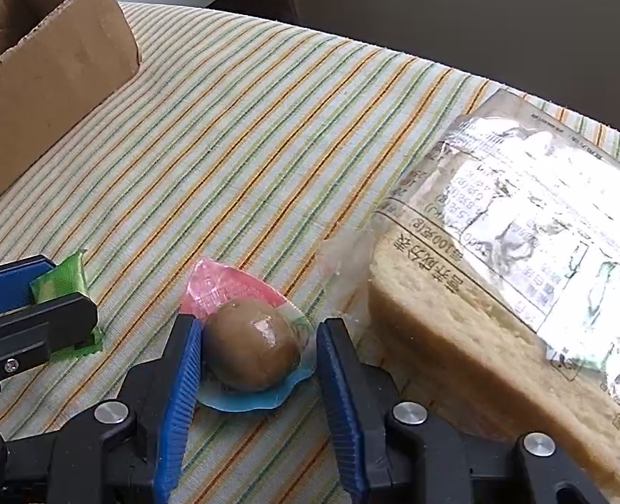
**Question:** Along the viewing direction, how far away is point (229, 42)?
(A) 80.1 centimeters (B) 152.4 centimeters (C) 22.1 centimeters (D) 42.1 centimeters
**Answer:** (C)

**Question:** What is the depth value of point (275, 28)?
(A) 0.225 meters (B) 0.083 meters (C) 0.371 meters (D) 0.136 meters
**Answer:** (A)

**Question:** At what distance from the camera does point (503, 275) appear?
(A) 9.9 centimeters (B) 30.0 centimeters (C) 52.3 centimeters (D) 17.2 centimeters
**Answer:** (A)

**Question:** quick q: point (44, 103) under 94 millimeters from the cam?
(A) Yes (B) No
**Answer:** (B)

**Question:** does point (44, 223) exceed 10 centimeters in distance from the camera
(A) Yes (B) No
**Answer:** (A)

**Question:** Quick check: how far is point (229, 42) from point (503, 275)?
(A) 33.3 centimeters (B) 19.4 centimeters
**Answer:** (B)

